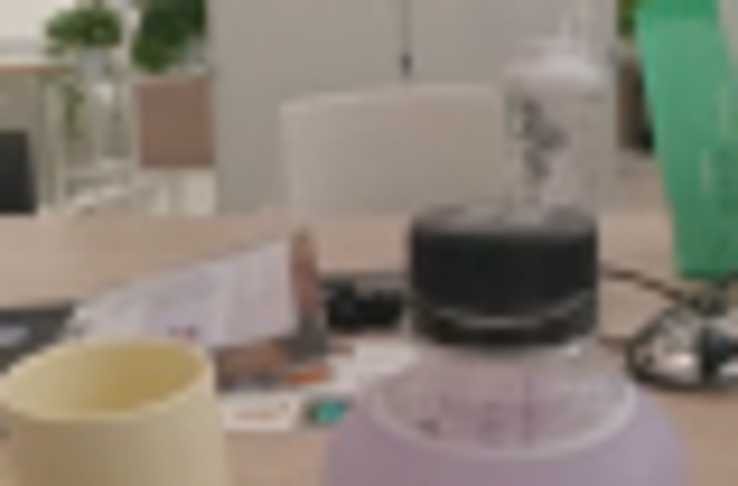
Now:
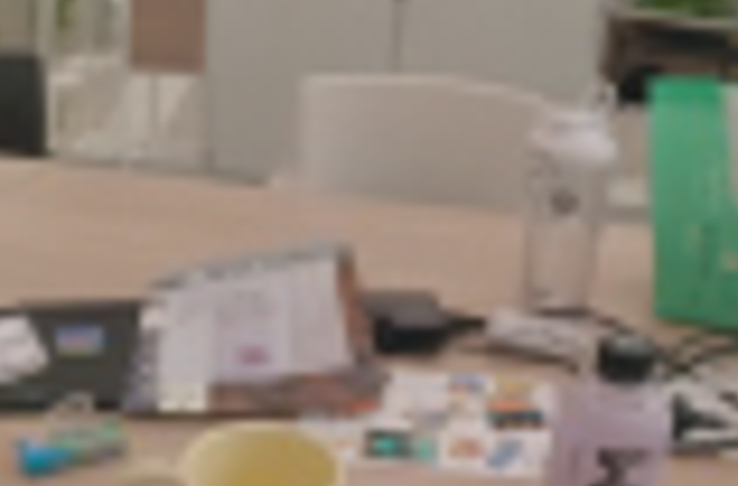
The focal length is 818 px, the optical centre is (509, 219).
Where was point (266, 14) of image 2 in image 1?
[273, 101]
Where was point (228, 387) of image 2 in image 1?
hidden
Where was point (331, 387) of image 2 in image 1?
[271, 357]
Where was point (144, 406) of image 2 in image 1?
hidden
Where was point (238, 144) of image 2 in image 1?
hidden
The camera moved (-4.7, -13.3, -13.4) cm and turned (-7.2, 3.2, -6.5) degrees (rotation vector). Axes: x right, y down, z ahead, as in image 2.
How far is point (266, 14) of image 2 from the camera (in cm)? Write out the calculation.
In image 1: (273, 101)
Lens distortion: too large to triangulate
Depth ≈ 308.1 cm
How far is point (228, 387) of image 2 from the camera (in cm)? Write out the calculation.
In image 1: hidden, so can't triangulate
Depth ≈ 63.1 cm
